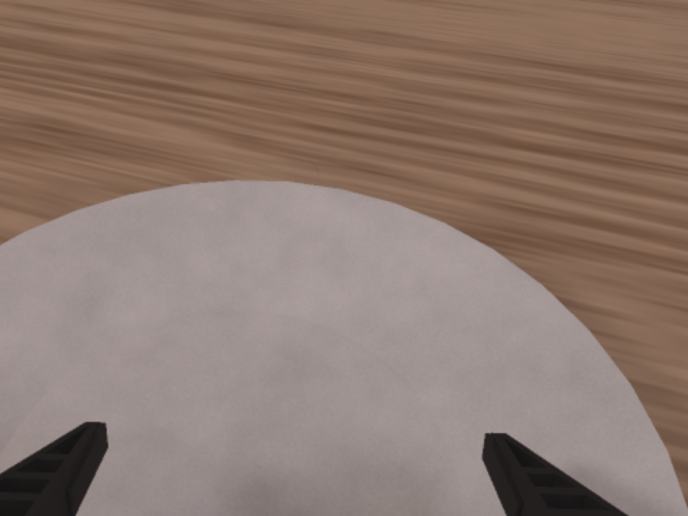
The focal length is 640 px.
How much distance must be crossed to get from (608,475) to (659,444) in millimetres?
16

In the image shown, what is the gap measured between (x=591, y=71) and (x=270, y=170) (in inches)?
7.62

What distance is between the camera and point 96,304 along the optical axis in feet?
0.740

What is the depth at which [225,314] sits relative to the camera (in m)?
0.231

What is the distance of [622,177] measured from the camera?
302 mm

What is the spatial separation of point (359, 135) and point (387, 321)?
0.413 feet

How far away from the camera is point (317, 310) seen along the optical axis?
0.762ft

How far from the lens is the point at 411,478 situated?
18.9 centimetres

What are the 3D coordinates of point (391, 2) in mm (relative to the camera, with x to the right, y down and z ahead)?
(30, -167, 431)

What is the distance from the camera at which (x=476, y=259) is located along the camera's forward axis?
0.230m

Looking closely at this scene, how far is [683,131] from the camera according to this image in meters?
0.330

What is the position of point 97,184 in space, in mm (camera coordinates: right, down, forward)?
(-114, -34, 289)

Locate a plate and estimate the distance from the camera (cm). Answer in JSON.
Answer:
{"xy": [238, 428], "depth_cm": 19.8}

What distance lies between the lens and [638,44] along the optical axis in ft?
1.290
